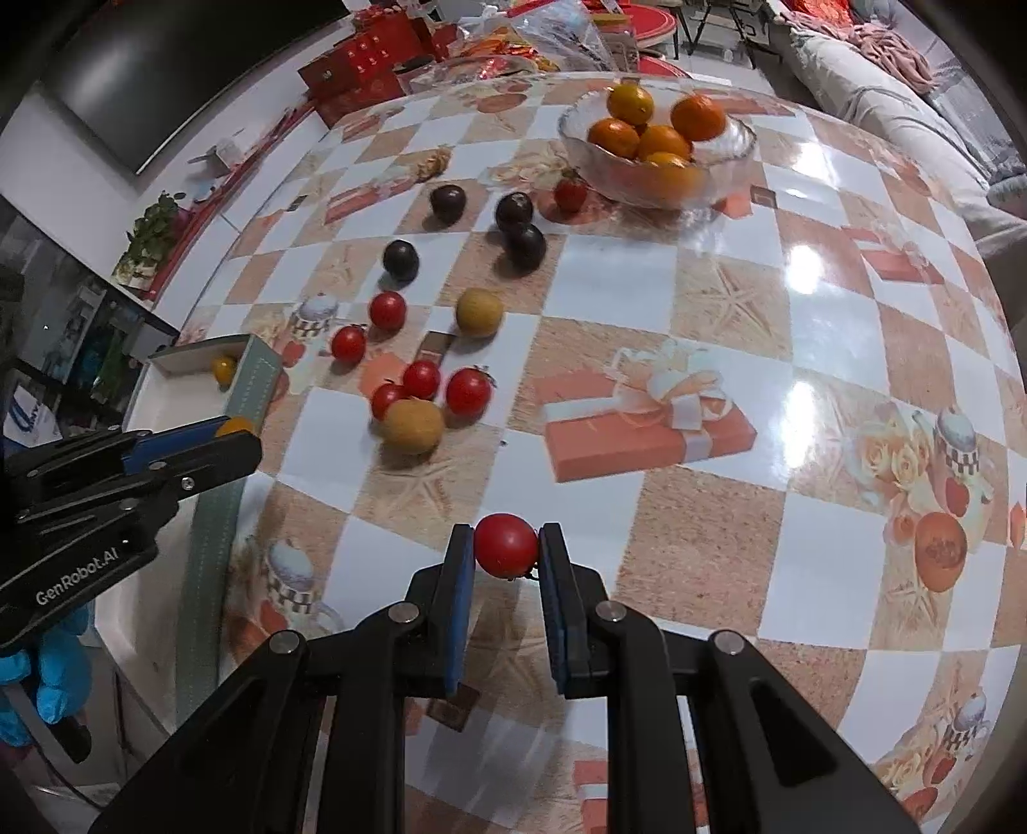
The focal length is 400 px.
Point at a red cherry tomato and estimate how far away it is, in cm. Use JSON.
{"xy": [506, 544], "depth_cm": 11.0}
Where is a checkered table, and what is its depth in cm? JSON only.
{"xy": [707, 308], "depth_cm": 17.6}
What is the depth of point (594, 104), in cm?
20.1
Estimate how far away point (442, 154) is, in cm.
26.0
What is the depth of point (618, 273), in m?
0.196
